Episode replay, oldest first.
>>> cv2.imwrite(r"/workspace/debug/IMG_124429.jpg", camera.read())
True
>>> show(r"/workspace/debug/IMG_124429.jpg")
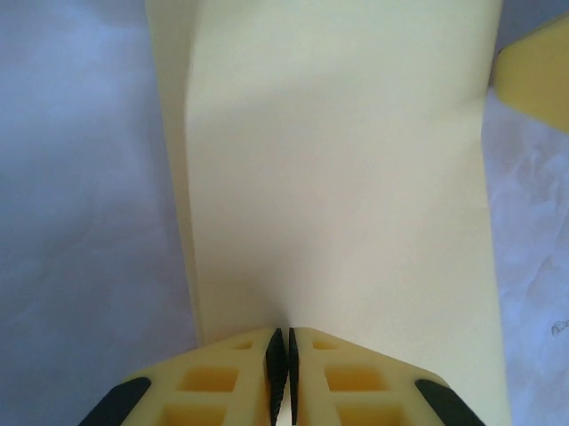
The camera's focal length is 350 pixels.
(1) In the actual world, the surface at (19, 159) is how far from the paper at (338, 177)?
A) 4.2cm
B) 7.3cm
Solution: B
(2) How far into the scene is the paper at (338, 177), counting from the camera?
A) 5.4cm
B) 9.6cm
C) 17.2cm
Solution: B
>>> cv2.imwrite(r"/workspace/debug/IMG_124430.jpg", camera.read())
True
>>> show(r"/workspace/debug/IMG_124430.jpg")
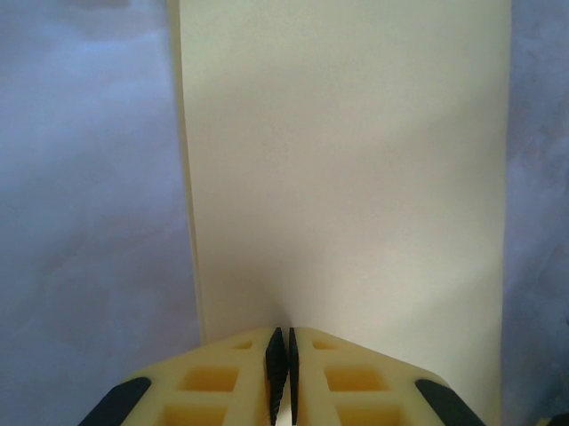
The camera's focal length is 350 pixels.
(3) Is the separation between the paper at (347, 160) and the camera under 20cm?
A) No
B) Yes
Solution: B
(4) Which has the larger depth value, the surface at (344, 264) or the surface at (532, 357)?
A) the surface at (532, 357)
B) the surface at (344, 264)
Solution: A
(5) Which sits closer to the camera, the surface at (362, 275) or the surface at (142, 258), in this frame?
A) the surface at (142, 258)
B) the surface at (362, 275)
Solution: A
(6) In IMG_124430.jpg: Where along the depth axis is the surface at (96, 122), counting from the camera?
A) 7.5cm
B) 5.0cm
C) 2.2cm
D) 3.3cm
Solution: A
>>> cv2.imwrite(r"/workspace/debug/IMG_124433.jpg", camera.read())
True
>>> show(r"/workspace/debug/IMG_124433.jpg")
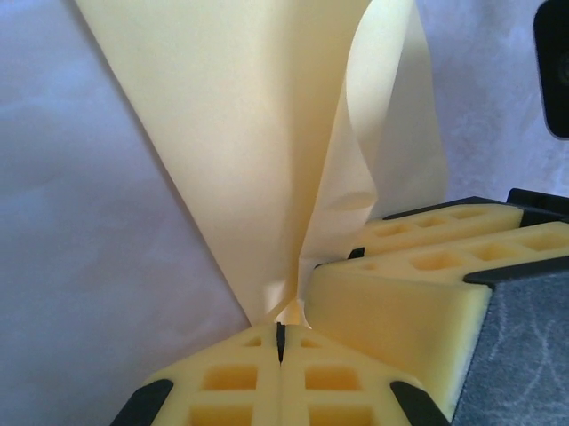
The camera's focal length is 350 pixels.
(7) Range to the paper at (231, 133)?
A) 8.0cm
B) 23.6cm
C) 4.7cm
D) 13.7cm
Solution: A
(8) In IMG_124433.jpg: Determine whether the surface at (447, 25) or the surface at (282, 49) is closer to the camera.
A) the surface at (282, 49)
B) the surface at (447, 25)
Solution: A
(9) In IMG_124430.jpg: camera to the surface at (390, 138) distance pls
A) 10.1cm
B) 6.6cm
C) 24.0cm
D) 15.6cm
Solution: A
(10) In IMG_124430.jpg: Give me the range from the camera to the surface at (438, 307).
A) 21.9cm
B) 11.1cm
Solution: B
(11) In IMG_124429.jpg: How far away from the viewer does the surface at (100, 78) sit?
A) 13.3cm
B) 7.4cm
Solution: B
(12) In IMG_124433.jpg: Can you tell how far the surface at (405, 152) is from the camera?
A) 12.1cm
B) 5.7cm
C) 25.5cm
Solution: A
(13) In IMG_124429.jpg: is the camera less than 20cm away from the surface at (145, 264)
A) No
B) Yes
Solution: B
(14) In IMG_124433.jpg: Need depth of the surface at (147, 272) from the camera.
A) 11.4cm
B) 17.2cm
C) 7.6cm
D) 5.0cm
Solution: C
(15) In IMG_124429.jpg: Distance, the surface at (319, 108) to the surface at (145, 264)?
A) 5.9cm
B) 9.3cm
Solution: A
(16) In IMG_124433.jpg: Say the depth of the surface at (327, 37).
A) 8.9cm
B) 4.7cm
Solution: A
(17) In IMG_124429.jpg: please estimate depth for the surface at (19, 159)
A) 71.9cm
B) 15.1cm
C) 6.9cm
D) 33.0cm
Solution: C
